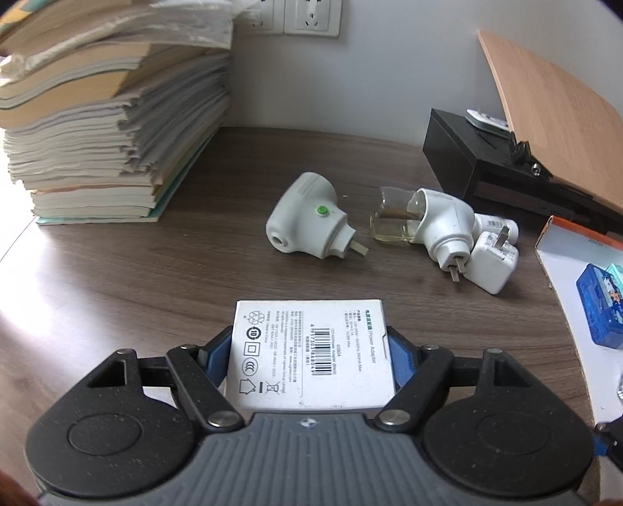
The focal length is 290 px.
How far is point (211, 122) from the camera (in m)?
0.357
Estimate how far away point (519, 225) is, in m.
0.296
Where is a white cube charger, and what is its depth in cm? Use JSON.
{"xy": [491, 265], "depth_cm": 20.2}
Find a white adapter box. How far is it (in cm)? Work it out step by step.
Location: (312, 350)
Opposite edges: (229, 357), (390, 355)
Size in the image = sqrt((390 - 229)**2 + (357 - 355)**2) = 161 px
Physical size ~ 7.0 cm
Distance from the camera = focal length * physical size / size in the image = 290 * 7.0 / 161 = 12.6 cm
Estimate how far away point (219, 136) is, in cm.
40.7
